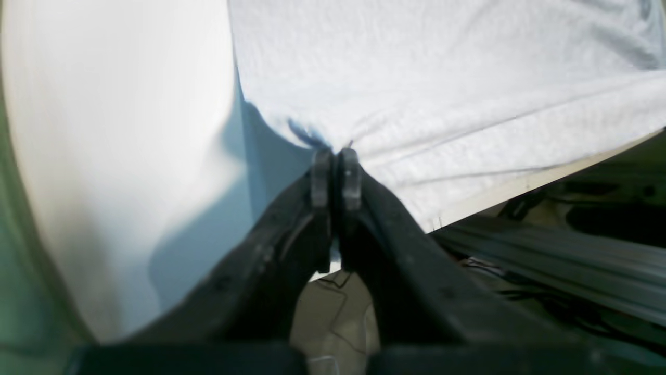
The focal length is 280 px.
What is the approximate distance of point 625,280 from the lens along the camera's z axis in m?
0.294

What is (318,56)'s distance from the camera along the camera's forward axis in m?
0.204

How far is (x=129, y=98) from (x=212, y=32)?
0.073 metres

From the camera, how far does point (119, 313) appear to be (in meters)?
0.198

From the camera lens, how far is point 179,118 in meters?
0.200

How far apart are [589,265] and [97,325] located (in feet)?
1.561

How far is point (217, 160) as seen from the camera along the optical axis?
0.211 meters

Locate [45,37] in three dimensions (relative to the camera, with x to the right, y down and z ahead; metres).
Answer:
(-0.182, -0.095, 0.171)

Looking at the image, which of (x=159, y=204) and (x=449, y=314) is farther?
(x=159, y=204)

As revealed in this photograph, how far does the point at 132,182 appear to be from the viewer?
0.195m

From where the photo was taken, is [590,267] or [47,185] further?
[590,267]

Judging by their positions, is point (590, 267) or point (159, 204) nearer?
point (159, 204)

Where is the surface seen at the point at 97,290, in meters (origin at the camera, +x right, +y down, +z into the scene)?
(-0.166, 0.069, 0.193)

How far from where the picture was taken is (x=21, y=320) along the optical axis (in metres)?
0.175

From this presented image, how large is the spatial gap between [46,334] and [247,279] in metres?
0.223

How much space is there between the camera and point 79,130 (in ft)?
0.598

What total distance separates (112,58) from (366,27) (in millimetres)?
175

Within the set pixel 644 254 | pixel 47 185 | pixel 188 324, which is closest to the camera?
pixel 188 324

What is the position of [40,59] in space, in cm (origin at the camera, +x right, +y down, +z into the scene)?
(-18.6, -8.2, 17.2)

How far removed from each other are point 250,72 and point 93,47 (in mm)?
98

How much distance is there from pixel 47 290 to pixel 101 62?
154mm

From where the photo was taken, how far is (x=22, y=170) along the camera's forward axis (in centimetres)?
17.4

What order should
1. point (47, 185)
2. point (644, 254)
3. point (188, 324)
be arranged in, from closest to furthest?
point (188, 324) < point (47, 185) < point (644, 254)
